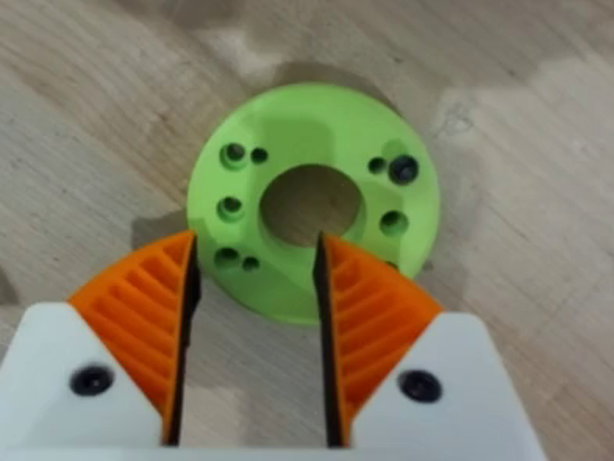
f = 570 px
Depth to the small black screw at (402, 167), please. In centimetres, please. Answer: ~20.2 cm
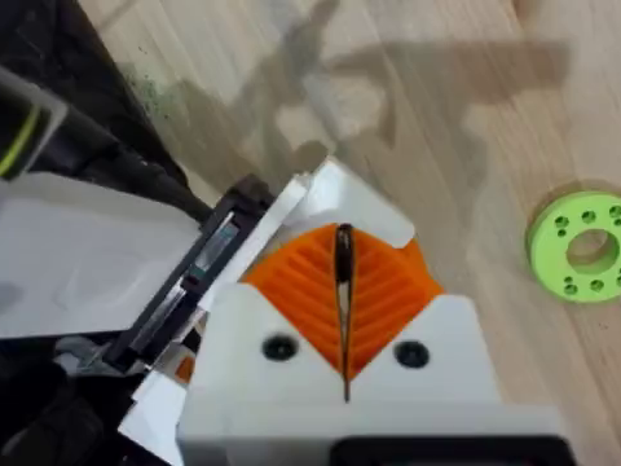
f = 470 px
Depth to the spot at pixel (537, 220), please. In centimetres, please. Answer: ~36.1 cm
